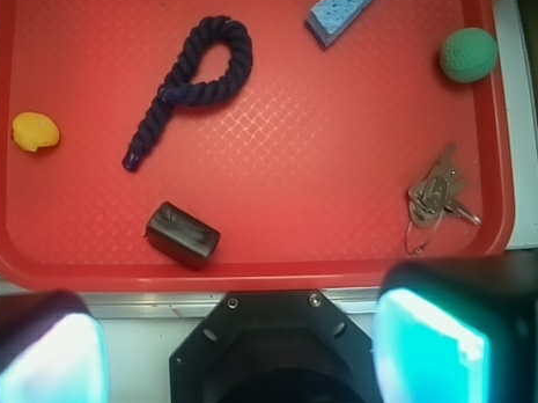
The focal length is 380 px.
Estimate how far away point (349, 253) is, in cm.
29.1
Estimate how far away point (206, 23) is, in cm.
29.2
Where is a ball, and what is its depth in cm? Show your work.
Location: (468, 56)
Edge pixels: (440, 56), (496, 56)
Size in pixels = 496 - 440 = 56 px
Physical size ≈ 4.0 cm
Depth = focal length × physical size / size in pixels = 380 × 4.0 / 56 = 27.1 cm
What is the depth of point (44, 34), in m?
0.299
